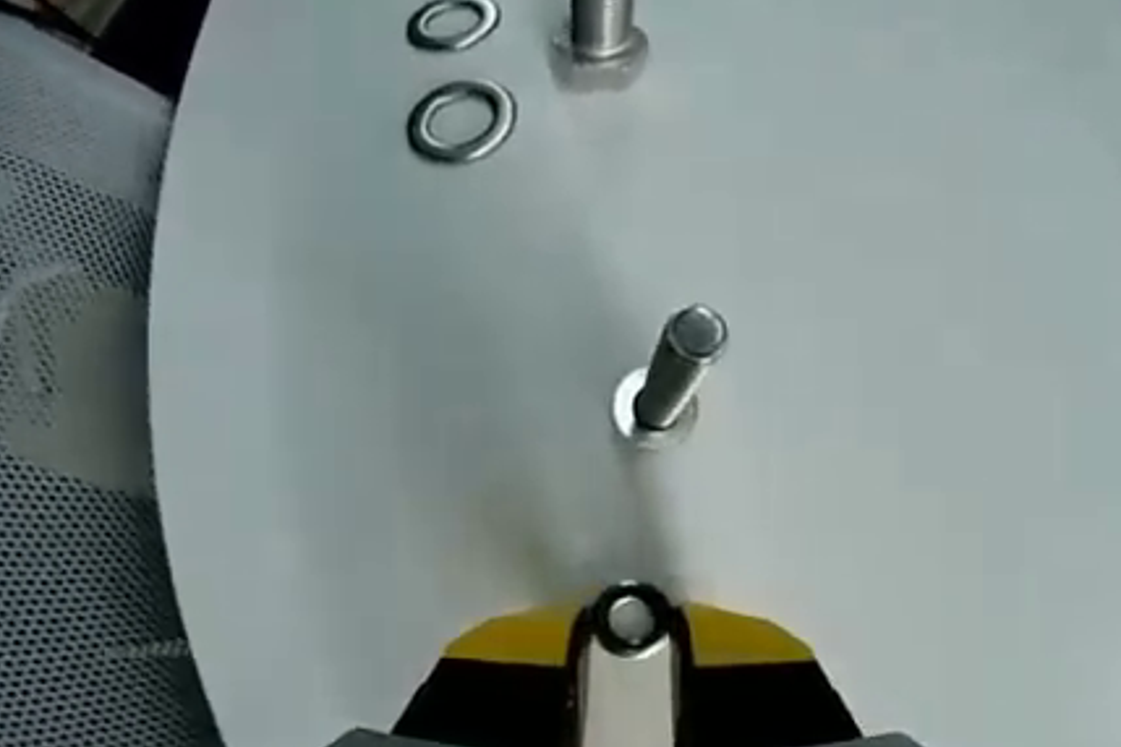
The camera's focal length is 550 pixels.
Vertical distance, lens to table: 5.3 in
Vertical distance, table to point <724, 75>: 0.0 in
